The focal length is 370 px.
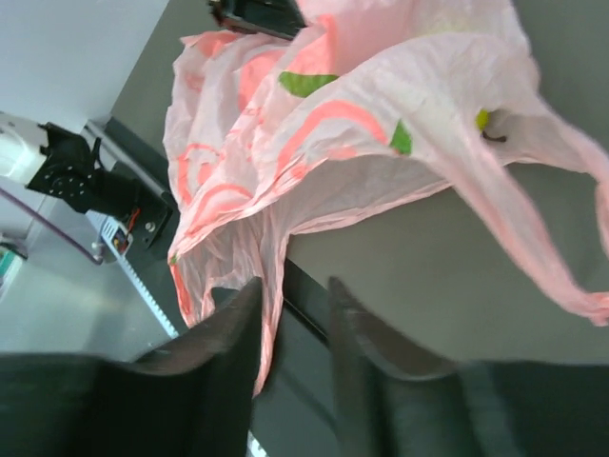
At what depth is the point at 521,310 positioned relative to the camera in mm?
261

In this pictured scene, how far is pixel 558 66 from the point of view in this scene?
284 mm

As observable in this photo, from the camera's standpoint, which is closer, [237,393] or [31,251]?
[237,393]

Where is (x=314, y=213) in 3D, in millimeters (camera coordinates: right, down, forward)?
(10, -18, 380)

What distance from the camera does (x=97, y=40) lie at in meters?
0.711

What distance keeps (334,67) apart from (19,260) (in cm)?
81.3

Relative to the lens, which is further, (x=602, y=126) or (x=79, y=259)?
(x=79, y=259)

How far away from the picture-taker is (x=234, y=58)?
346mm

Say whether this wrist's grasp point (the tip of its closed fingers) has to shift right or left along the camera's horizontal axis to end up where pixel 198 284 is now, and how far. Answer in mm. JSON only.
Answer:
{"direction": "left", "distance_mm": 101}

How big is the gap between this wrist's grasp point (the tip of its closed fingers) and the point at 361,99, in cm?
10.8

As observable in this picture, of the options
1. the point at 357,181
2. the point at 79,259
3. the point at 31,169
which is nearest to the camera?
the point at 357,181

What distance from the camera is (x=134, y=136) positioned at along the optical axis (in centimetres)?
63.8

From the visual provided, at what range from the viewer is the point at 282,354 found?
36.2 centimetres

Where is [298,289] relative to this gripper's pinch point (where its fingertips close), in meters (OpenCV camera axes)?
(-0.002, 0.039, 0.229)

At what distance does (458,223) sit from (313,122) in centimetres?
15.6

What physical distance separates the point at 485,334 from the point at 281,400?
0.192m

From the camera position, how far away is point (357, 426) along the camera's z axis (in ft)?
0.208

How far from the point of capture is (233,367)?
7.3 cm

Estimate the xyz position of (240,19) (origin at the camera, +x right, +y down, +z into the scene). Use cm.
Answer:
(-5.9, -19.6, 34.1)

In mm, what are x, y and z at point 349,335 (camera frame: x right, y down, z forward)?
(11, 25, 89)

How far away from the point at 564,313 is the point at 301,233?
23.2 cm

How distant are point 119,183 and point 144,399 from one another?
556 mm

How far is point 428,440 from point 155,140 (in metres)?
0.634

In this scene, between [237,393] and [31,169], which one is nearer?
[237,393]

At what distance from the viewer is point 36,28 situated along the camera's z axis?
2.119 feet

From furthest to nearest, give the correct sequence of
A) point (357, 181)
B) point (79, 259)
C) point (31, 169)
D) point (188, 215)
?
point (79, 259) > point (31, 169) > point (357, 181) > point (188, 215)

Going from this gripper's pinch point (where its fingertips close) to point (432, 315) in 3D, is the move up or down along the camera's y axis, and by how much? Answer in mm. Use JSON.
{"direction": "down", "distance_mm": 46}
